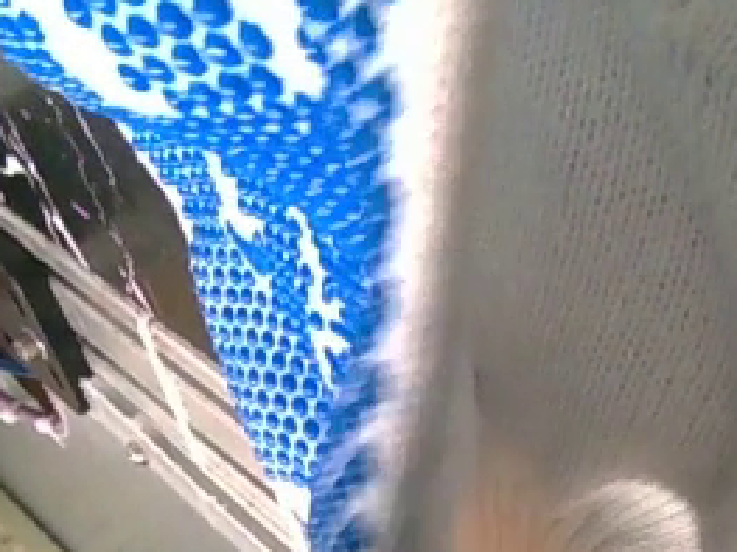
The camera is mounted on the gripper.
Please determine whether the point at [23, 334] is closer to the camera than the point at [290, 63]. (yes/no)
Answer: no
Estimate how far from the lens the point at [194, 388] is. In millimetres, please. Just the number.
Answer: 303
So how far is the point at [390, 236] from the point at [278, 82]? In millimetres, please. Just the number.
Answer: 16
Would you say the point at [124, 348] lies more than 510 mm from where the camera is? (yes/no)
Answer: no
Tell me how far it is between the point at [290, 63] and the point at [124, 348]. In millimetres, please. Just the number.
Answer: 256
Quick one: depth of the point at [685, 194]? In millimetres, please. Just the number.
Answer: 109
Let me check the distance from the point at [685, 194] to the point at [194, 388]. In millimetres, please. Just the number.
Answer: 213
